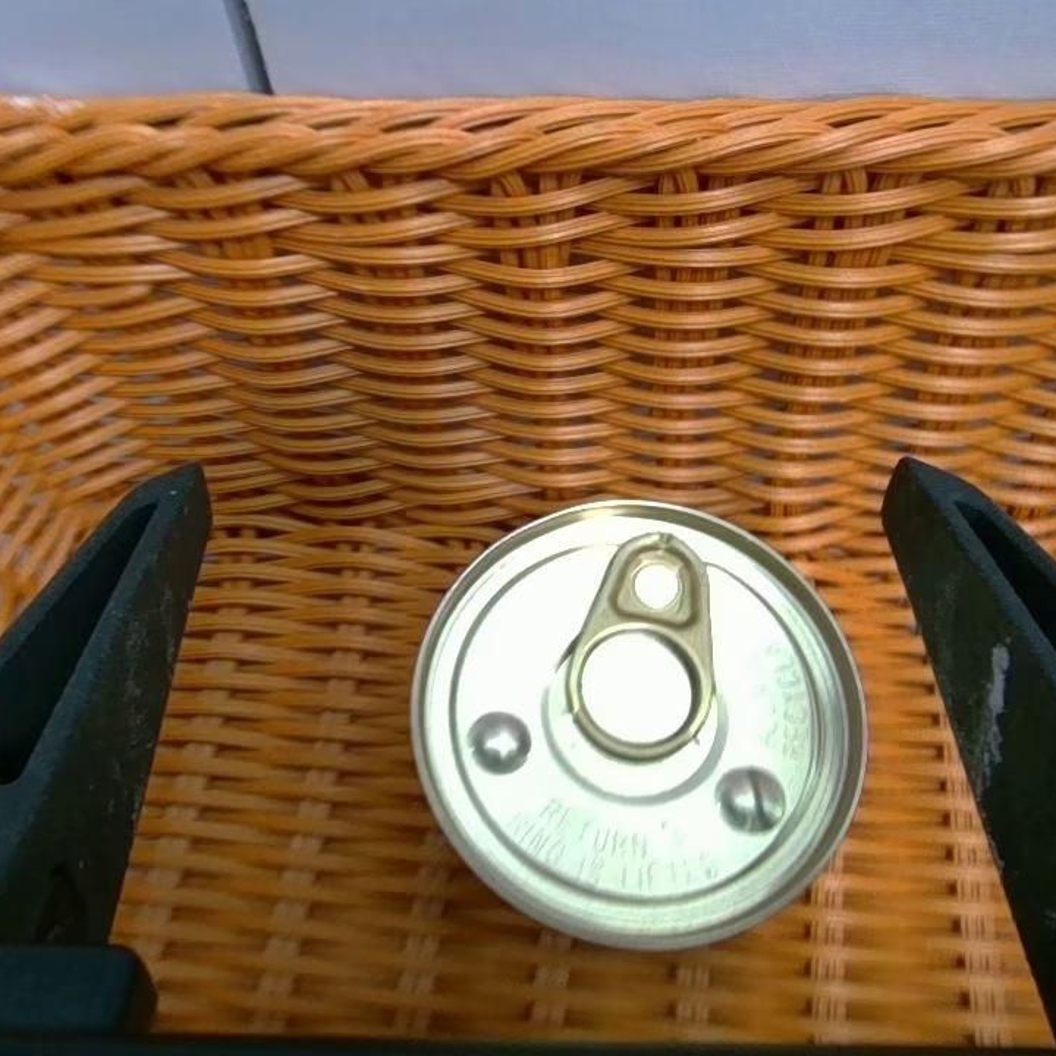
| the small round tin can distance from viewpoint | 15 cm |
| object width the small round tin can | 7 cm |
